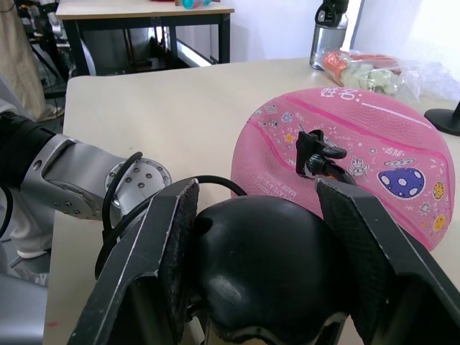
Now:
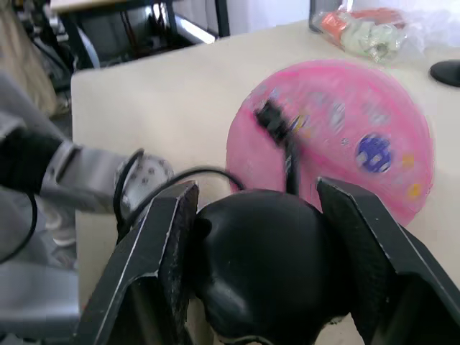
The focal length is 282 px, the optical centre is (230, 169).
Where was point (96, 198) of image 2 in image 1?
[85, 198]
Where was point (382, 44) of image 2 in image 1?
[380, 86]
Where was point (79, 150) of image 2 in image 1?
[73, 145]
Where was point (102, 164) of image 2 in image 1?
[96, 163]
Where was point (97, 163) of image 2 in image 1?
[90, 161]
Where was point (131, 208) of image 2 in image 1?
[123, 213]
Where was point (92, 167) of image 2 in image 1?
[84, 164]
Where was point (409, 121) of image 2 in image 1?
[434, 148]
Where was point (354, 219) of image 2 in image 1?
on the gripper
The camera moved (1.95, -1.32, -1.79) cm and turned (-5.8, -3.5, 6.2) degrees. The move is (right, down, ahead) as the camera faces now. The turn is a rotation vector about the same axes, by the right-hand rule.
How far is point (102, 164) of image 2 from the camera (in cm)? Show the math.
Same point in image 1: (96, 163)
Lens distortion: small
With the camera's turn undone = (96, 163) rotated by (5.8, 3.5, -6.2) degrees = (115, 148)
Shift in y = 148 - 164 = -16 px
Pixels from centre = 148 - 169 = -21 px
Depth = (focal length · move down - pixels from centre · move ahead) / shift = (282 · (-1.32) - (-21) · (-1.79)) / (-16) = (-372.24 - 37.59) / (-16) = -409.83 / (-16) = 25.6 cm
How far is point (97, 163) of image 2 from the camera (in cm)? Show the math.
Same point in image 1: (90, 161)
Lens distortion: small
With the camera's turn undone = (90, 161) rotated by (5.8, 3.5, -6.2) degrees = (109, 147)
Shift in y = 147 - 163 = -16 px
Pixels from centre = 147 - 169 = -22 px
Depth = (focal length · move down - pixels from centre · move ahead) / shift = (282 · (-1.32) - (-22) · (-1.79)) / (-16) = (-372.24 - 39.38) / (-16) = -411.62 / (-16) = 25.7 cm
